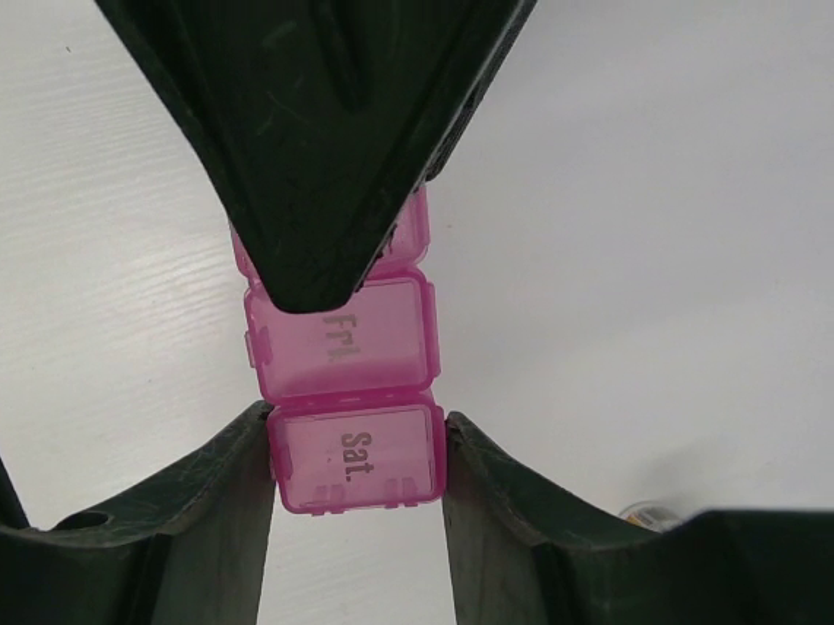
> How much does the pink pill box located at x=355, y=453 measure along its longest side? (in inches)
approx. 1.5in
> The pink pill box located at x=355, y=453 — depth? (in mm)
approx. 127mm
